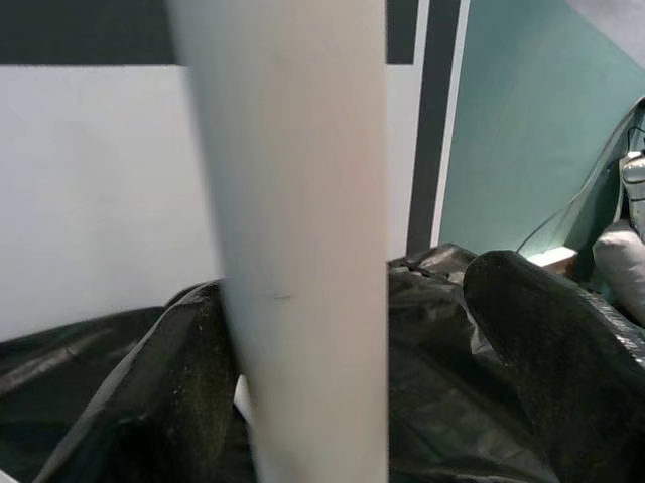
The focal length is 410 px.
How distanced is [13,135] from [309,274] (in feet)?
1.535

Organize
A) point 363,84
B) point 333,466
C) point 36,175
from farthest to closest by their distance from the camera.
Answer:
point 36,175, point 333,466, point 363,84

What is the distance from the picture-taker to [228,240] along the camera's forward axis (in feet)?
0.241

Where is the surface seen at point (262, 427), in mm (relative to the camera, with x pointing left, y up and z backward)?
(14, -39, -87)

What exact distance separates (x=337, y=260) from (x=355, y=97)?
0.090 ft

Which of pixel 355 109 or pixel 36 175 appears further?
pixel 36 175

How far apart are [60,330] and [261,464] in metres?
0.490

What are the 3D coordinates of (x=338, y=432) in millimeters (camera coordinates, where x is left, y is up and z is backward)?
(-2, -41, -89)

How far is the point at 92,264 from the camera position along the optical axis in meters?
0.483

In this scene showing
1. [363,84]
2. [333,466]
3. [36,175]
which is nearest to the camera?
[363,84]

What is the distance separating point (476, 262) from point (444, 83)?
2.322 feet

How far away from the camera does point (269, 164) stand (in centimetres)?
6.5

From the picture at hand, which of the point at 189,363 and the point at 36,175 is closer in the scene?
the point at 189,363

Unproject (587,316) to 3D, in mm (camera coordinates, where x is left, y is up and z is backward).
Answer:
(-43, -12, -68)

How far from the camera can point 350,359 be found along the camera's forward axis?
0.268 ft

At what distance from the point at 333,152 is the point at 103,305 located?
1.729 feet

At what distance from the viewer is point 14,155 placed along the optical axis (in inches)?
16.13

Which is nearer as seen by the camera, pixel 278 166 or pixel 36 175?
pixel 278 166

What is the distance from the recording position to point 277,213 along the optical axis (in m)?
0.068

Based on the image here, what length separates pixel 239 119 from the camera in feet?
0.210

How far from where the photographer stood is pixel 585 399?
6.5 cm

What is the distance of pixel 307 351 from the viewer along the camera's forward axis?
7.8 cm
